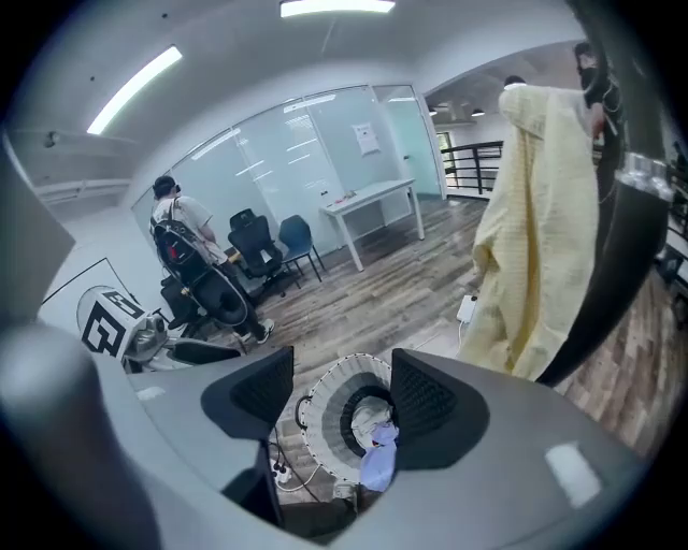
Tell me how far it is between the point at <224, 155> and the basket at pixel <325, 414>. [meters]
2.85 metres.
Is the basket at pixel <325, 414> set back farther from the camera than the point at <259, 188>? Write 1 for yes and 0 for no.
0
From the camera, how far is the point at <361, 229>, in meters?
2.60 metres.
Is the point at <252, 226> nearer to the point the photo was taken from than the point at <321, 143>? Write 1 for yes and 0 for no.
1
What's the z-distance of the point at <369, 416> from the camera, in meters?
0.61 metres.
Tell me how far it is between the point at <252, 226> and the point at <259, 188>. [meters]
0.71 metres.
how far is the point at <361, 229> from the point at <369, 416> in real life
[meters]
2.41 metres.
